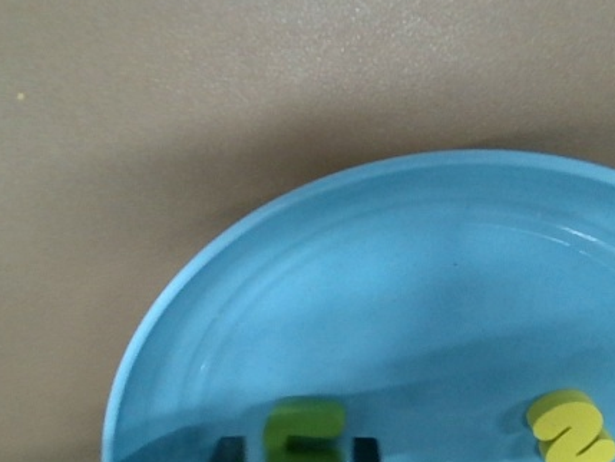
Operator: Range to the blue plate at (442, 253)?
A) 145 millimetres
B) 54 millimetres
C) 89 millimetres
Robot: A
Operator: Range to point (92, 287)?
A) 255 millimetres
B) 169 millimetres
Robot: B
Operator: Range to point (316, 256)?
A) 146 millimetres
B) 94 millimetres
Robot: A
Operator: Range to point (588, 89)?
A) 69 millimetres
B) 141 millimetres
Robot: B
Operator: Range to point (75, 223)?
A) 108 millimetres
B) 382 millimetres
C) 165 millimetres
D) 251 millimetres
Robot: C
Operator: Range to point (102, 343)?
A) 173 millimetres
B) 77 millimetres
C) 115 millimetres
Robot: A
